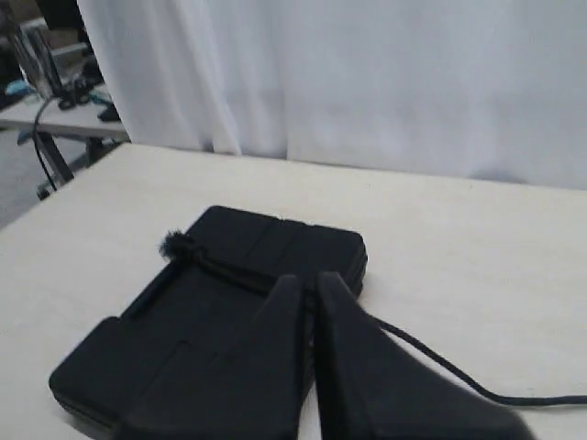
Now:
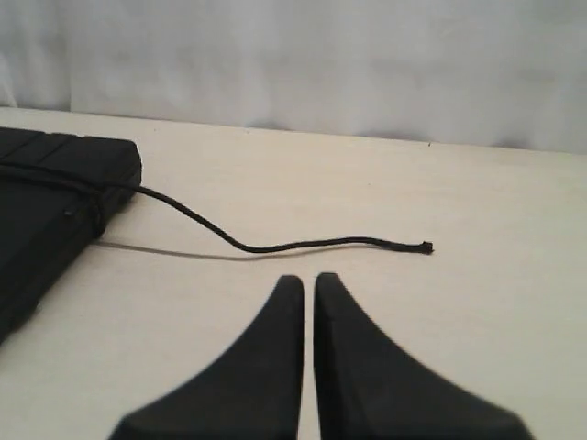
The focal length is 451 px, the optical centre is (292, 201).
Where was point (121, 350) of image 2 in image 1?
out of view
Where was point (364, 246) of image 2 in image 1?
out of view
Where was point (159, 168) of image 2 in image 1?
[379, 241]
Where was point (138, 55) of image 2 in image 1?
[353, 108]
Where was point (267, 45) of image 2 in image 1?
[504, 92]
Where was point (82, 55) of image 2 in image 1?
[299, 109]
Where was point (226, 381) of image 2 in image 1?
on the gripper
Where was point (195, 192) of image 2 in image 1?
[422, 282]
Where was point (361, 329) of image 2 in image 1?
on the gripper
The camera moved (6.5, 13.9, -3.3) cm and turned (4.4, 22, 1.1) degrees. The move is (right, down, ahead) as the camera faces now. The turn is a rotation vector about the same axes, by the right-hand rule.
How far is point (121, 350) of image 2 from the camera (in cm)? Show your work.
In image 1: out of view, so can't triangulate
Estimated depth ~ 33.8 cm
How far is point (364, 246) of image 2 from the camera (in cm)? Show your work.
In image 1: out of view, so can't triangulate
Estimated depth ~ 46.7 cm
